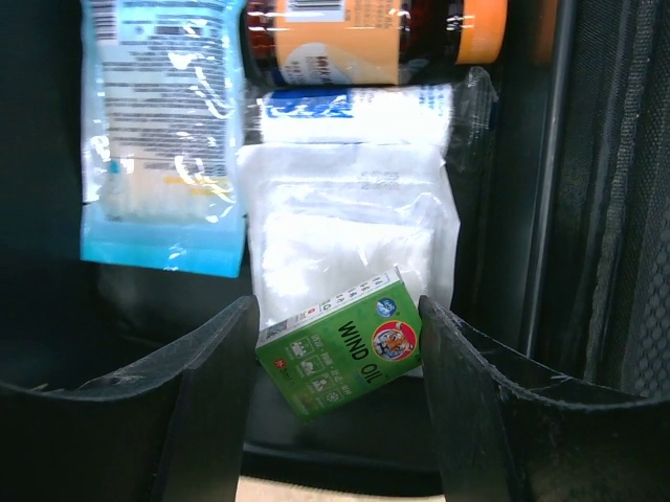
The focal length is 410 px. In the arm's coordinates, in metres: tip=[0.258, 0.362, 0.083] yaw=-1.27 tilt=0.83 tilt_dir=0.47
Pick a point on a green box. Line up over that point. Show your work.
Green box: pixel (350, 344)
Going straight down, the gripper lands at: (339, 306)
Offset right in the picture ≈ 0.006 m
Offset up in the picture ≈ -0.010 m
Picture right, in the arm's axes = (cos(yaw), sin(yaw)) = (cos(-1.27), sin(-1.27)) = (0.296, -0.955)
Picture up, in the arm's axes = (-sin(yaw), cos(yaw)) = (0.955, 0.296)
Move = offset right · picture right + offset up · picture up = 0.006 · (0.296, -0.955) + (-0.010) · (0.955, 0.296) = (-0.008, -0.009) m
New position = tip + move = (0.258, 0.362) + (-0.008, -0.009) = (0.250, 0.353) m
Length of the move = √((-0.008)² + (-0.009)²) = 0.012 m
Lined up before the move (within 0.02 m)? 0.012 < 0.02, so yes
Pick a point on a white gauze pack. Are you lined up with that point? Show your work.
White gauze pack: pixel (163, 75)
Going straight down, the gripper lands at: (339, 306)
Offset right in the picture ≈ -0.089 m
Offset up in the picture ≈ 0.100 m
Picture right, in the arm's axes = (cos(yaw), sin(yaw)) = (cos(-1.27), sin(-1.27)) = (0.296, -0.955)
Picture up, in the arm's axes = (-sin(yaw), cos(yaw)) = (0.955, 0.296)
Move = offset right · picture right + offset up · picture up = -0.089 · (0.296, -0.955) + 0.100 · (0.955, 0.296) = (0.069, 0.115) m
New position = tip + move = (0.258, 0.362) + (0.069, 0.115) = (0.327, 0.477) m
Length of the move = √(0.069² + 0.115²) = 0.134 m
Lined up (within 0.02 m)? 0.134 ≥ 0.02, so no
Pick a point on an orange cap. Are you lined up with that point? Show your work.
Orange cap: pixel (485, 16)
Going straight down, the gripper lands at: (339, 306)
Offset right in the picture ≈ 0.051 m
Offset up in the picture ≈ 0.108 m
Picture right, in the arm's axes = (cos(yaw), sin(yaw)) = (cos(-1.27), sin(-1.27)) = (0.296, -0.955)
Picture up, in the arm's axes = (-sin(yaw), cos(yaw)) = (0.955, 0.296)
Move = offset right · picture right + offset up · picture up = 0.051 · (0.296, -0.955) + 0.108 · (0.955, 0.296) = (0.118, -0.017) m
New position = tip + move = (0.258, 0.362) + (0.118, -0.017) = (0.376, 0.345) m
Length of the move = √(0.118² + (-0.017)²) = 0.119 m
Lined up (within 0.02 m)? 0.119 ≥ 0.02, so no
